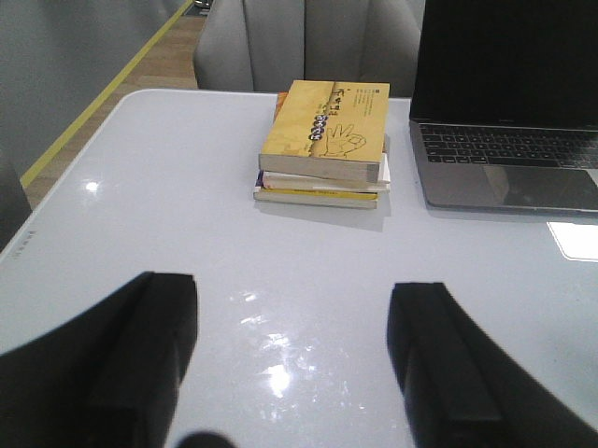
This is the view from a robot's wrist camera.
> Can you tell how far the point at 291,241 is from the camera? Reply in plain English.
The camera sees the point at 291,241 at a depth of 522 millimeters.
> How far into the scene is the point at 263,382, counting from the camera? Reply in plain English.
The depth of the point at 263,382 is 388 millimeters.
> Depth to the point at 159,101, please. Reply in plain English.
Measured from the camera, the point at 159,101 is 777 millimeters away.
